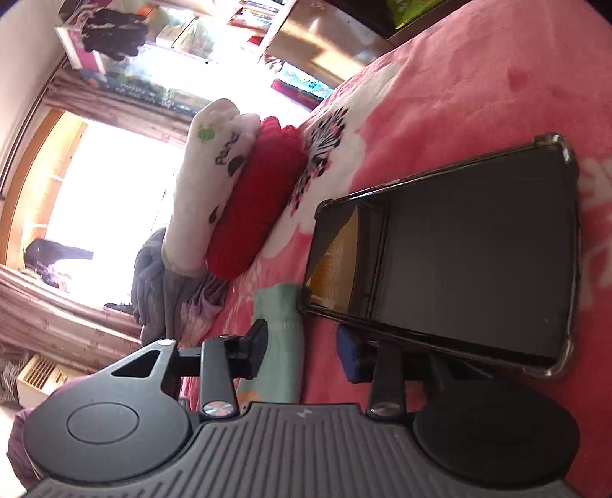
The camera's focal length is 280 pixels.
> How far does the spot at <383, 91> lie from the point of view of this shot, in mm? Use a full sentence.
The estimated depth of the spot at <383, 91> from the camera is 185 millimeters.
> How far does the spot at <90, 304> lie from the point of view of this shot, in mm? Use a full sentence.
The estimated depth of the spot at <90, 304> from the camera is 1783 millimeters.
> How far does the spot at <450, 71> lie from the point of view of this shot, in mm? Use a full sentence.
The estimated depth of the spot at <450, 71> from the camera is 122 millimeters.
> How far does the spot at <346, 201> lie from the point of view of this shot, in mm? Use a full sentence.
The estimated depth of the spot at <346, 201> from the camera is 164 millimeters.
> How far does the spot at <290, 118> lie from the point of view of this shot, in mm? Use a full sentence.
The estimated depth of the spot at <290, 118> from the camera is 1622 millimeters.
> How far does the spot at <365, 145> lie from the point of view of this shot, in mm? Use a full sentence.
The estimated depth of the spot at <365, 145> from the camera is 179 millimeters.
